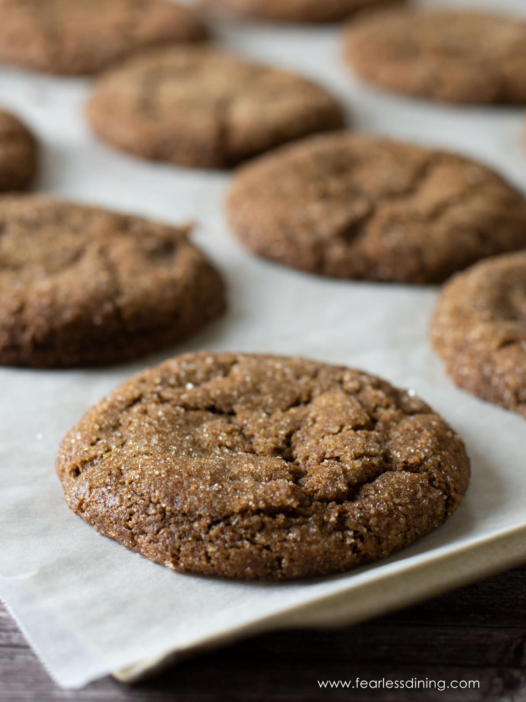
how far away is the round cookie @ column 262, row 465 from the blurred cookie in background @ column 205, row 107
=> 0.153 m
Which has the larger distance to the camera, the blurred cookie in background @ column 205, row 107 or the round cookie @ column 262, row 465?
=> The blurred cookie in background, by depth.
Let me know the length of the blurred cookie in background @ column 205, row 107.
=> I make the blurred cookie in background @ column 205, row 107 about 0.072 m.
I need the length of the round cookie @ column 262, row 465.
=> around 0.077 m
